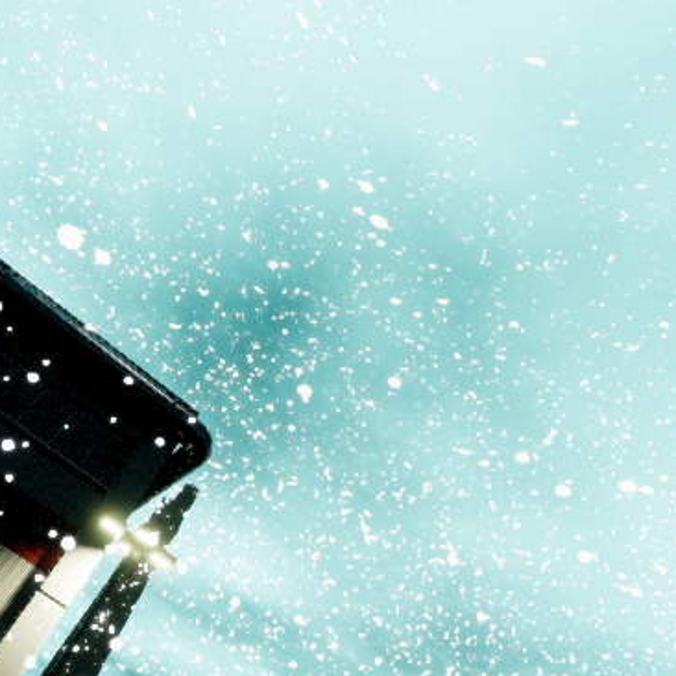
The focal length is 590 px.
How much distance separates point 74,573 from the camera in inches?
630

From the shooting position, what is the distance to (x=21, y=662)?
47.0 ft

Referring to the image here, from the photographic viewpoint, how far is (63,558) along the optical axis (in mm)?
16008

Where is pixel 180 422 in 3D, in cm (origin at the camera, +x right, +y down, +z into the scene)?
(-532, 286, 1896)

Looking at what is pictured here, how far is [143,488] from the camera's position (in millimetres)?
18310

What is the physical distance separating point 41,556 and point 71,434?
12.4ft

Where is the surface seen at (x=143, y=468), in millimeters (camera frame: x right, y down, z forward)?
(-6470, 4333, 18616)

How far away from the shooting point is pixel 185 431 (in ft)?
62.4

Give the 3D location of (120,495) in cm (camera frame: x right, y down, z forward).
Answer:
(-690, 503, 1778)

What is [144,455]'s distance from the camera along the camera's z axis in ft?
61.8

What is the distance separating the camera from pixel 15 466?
650 inches

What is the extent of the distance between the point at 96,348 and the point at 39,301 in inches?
89.2

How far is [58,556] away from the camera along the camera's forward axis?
52.9ft

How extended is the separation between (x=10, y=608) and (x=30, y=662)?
1026 cm

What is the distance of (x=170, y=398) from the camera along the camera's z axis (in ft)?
63.3
